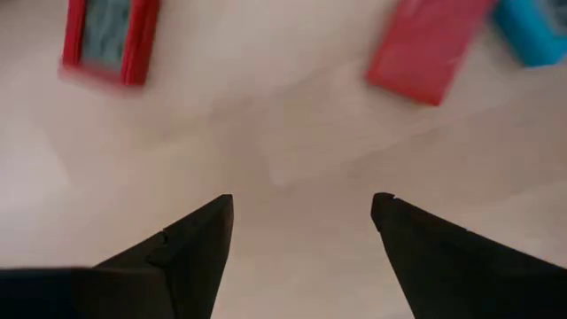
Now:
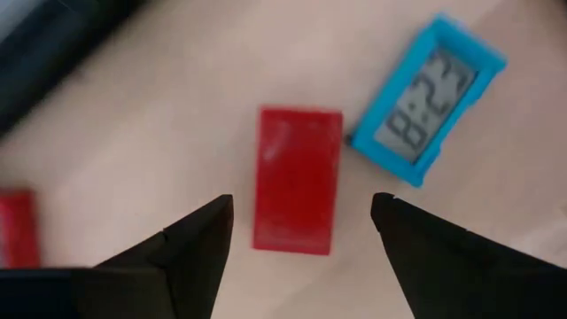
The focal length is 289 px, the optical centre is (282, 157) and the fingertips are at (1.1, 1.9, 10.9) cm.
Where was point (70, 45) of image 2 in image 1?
out of view
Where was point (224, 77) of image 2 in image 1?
out of view
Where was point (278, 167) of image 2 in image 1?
out of view
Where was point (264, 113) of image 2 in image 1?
out of view
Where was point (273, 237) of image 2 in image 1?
[388, 72]
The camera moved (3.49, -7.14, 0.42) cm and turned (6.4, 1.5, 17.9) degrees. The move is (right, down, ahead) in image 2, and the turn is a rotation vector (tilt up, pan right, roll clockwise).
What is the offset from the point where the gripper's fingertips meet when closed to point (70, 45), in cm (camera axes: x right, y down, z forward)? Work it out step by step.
Match in image 1: out of view, so can't triangulate
Estimated depth ≈ 11.9 cm
Right of the camera = (x − centre x) × depth ÷ focal length = (70 − 282) × 11.9 ÷ 289 = -8.7 cm
Down from the camera = (y − centre y) × depth ÷ focal length = (45 − 157) × 11.9 ÷ 289 = -4.6 cm
From the fingertips = (right, down, depth) − fingertips = (-8.7, -4.6, 11.9) − (1.1, 1.9, 10.9) = (-9.8, -6.5, 1.0) cm
Between the fingers? no
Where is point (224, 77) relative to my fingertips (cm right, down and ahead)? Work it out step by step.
Match in image 1: out of view, so can't triangulate
Estimated depth ≈ 12.9 cm
Right of the camera = (x − centre x) × depth ÷ focal length = (224 − 282) × 12.9 ÷ 289 = -2.6 cm
Down from the camera = (y − centre y) × depth ÷ focal length = (77 − 157) × 12.9 ÷ 289 = -3.6 cm
From the fingertips = (right, down, depth) − fingertips = (-2.6, -3.6, 12.9) − (1.1, 1.9, 10.9) = (-3.7, -5.5, 2.0) cm
Between the fingers? no
